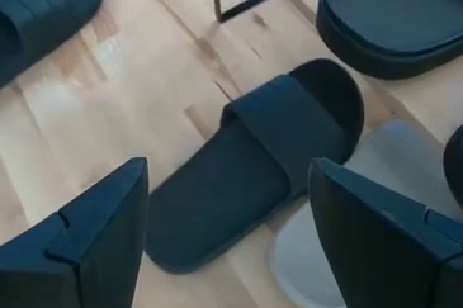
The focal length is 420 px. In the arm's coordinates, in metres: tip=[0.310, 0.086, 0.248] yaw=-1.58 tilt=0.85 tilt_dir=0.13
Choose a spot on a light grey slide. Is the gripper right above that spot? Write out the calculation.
Light grey slide: at (395, 159)
Where the gripper would land: (264, 275)
Offset right in the image ≈ 0.117 m
Offset up in the image ≈ 0.090 m
Image right, in the arm's axes = (cos(yaw), sin(yaw)) = (cos(-1.58), sin(-1.58)) = (-0.009, -1.000)
Image up, in the arm's axes = (-sin(yaw), cos(yaw)) = (1.000, -0.009)
Move = offset right × image right + offset up × image up = 0.117 × (-0.009, -1.000) + 0.090 × (1.000, -0.009) = (0.089, -0.118) m
Goal = tip + move = (0.310, 0.086) + (0.089, -0.118) = (0.399, -0.032) m
Length of the move = √(0.089² + (-0.118)²) = 0.148 m
Lined up (within 0.02 m)? 0.148 ≥ 0.02, so no
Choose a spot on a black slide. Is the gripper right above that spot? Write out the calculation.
Black slide: at (293, 123)
Where the gripper would land: (264, 275)
Offset right in the image ≈ 0.032 m
Offset up in the image ≈ 0.113 m
Image right, in the arm's axes = (cos(yaw), sin(yaw)) = (cos(-1.58), sin(-1.58)) = (-0.009, -1.000)
Image up, in the arm's axes = (-sin(yaw), cos(yaw)) = (1.000, -0.009)
Move = offset right × image right + offset up × image up = 0.032 × (-0.009, -1.000) + 0.113 × (1.000, -0.009) = (0.113, -0.033) m
Goal = tip + move = (0.310, 0.086) + (0.113, -0.033) = (0.423, 0.053) m
Length of the move = √(0.113² + (-0.033)²) = 0.118 m
Lined up (within 0.02 m)? 0.118 ≥ 0.02, so no
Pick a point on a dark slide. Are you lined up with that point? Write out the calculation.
Dark slide: at (37, 6)
Where the gripper would land: (264, 275)
Offset right in the image ≈ -0.215 m
Offset up in the image ≈ 0.254 m
Image right, in the arm's axes = (cos(yaw), sin(yaw)) = (cos(-1.58), sin(-1.58)) = (-0.009, -1.000)
Image up, in the arm's axes = (-sin(yaw), cos(yaw)) = (1.000, -0.009)
Move = offset right × image right + offset up × image up = -0.215 × (-0.009, -1.000) + 0.254 × (1.000, -0.009) = (0.256, 0.213) m
Goal = tip + move = (0.310, 0.086) + (0.256, 0.213) = (0.566, 0.299) m
Length of the move = √(0.256² + 0.213²) = 0.333 m
Lined up (within 0.02 m)? 0.333 ≥ 0.02, so no
